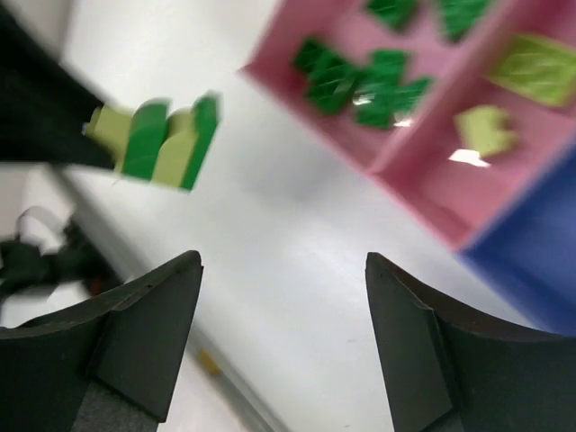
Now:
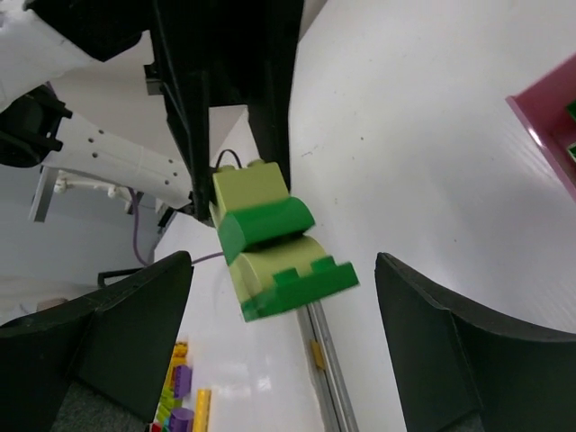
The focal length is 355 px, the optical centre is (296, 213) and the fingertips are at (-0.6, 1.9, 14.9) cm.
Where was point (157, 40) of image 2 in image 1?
out of view
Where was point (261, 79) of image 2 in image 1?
out of view
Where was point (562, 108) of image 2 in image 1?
[286, 64]
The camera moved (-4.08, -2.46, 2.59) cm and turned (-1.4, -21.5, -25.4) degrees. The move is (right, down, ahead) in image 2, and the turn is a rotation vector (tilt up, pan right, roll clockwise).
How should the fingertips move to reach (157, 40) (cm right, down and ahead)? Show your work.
In image 1: out of view, so can't triangulate
Estimated depth ~ 16.4 cm
Right of the camera = (x - centre x) * depth / focal length = (157 - 296) * 16.4 / 355 = -6.4 cm
Down from the camera = (y - centre y) * depth / focal length = (40 - 213) * 16.4 / 355 = -8.0 cm
From the fingertips = (right, down, depth) - fingertips = (-6.4, -8.0, 16.4) - (-0.6, 1.9, 14.9) = (-5.8, -9.9, 1.5) cm
Between the fingers? no
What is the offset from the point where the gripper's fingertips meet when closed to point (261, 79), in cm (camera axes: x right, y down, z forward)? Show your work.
In image 1: out of view, so can't triangulate
Estimated depth ~ 17.6 cm
Right of the camera = (x - centre x) * depth / focal length = (261 - 296) * 17.6 / 355 = -1.7 cm
Down from the camera = (y - centre y) * depth / focal length = (79 - 213) * 17.6 / 355 = -6.6 cm
From the fingertips = (right, down, depth) - fingertips = (-1.7, -6.6, 17.6) - (-0.6, 1.9, 14.9) = (-1.1, -8.5, 2.7) cm
Between the fingers? no
